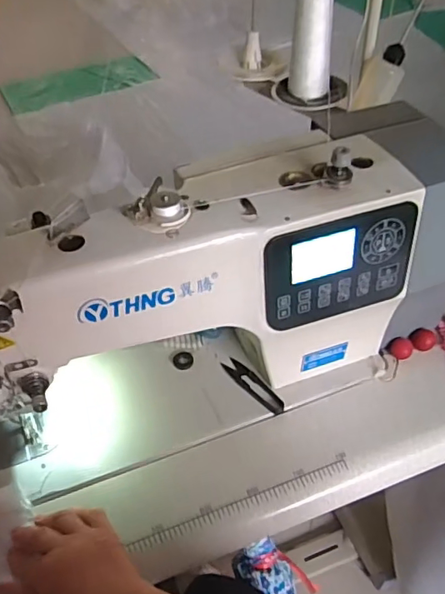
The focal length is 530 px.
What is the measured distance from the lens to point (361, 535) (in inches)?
44.49

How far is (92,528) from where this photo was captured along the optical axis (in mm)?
448

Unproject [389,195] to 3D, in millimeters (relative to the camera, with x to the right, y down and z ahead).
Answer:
(147, -85, 490)

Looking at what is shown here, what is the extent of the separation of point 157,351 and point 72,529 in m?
0.26

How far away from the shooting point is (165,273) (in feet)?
1.48

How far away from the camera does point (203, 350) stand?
0.66 metres

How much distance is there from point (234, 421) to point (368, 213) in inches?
10.08

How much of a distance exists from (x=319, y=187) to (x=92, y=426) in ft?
1.16

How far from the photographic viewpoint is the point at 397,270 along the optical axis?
1.751 feet

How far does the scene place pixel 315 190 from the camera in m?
0.49

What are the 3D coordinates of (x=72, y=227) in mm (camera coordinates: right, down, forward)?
(-127, -55, 463)

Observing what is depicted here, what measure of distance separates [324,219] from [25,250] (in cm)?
25.1

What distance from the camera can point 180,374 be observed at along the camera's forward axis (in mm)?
633

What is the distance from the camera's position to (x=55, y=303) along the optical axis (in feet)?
1.41

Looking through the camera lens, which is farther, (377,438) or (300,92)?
(300,92)

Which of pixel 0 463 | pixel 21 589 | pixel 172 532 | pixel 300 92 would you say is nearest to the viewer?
pixel 21 589

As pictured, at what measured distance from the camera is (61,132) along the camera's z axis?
274.8 cm

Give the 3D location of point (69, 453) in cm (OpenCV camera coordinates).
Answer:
(-16.9, 17.4, 56.1)

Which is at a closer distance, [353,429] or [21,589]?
[21,589]

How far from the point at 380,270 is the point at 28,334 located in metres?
0.33

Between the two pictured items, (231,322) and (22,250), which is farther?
(231,322)

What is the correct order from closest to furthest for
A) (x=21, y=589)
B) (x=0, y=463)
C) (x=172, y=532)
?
(x=21, y=589) < (x=172, y=532) < (x=0, y=463)

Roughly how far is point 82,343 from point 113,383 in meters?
0.18
